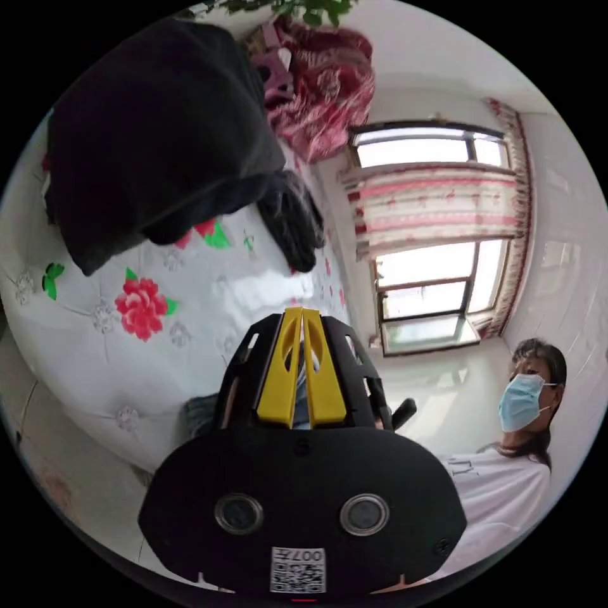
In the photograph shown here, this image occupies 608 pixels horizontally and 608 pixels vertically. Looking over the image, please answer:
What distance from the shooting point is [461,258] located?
2.00 metres

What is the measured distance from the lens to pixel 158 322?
0.23 m

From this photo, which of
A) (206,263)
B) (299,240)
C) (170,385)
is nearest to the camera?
(170,385)

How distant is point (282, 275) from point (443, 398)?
3008 millimetres

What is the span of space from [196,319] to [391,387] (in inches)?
121.27

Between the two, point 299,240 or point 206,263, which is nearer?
point 206,263

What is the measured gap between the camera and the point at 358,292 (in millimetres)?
2572

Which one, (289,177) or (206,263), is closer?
(206,263)

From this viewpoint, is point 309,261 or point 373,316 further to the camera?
point 373,316

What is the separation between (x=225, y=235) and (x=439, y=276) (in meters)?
3.01

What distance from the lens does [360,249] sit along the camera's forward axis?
2106mm

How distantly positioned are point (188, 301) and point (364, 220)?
208.1 cm

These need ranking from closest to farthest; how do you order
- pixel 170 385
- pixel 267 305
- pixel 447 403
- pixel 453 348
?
pixel 170 385 < pixel 267 305 < pixel 447 403 < pixel 453 348

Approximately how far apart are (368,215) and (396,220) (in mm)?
333

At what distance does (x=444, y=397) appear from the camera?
81.54 inches

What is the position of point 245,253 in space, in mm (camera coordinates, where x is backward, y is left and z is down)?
(-486, 179, -163)

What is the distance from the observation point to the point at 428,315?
2.79m

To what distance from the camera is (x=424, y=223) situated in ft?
5.58

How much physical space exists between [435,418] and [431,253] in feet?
7.99

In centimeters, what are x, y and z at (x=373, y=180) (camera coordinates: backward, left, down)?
(-153.0, -71.1, -138.3)

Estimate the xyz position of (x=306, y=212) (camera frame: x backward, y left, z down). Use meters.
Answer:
(-0.660, 0.000, -0.393)

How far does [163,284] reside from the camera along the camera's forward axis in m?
0.25

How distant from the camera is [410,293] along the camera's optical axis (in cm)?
266.9
